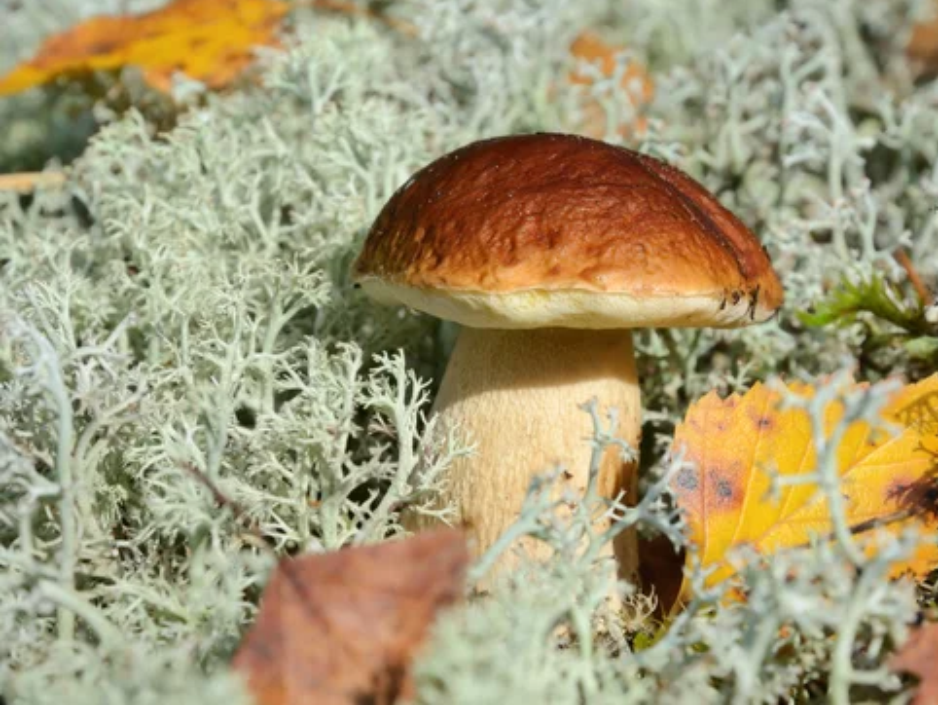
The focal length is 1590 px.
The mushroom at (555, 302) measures seven centimetres across.
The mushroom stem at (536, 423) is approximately four centimetres in width.
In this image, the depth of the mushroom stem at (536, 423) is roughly twenty-seven centimetres.
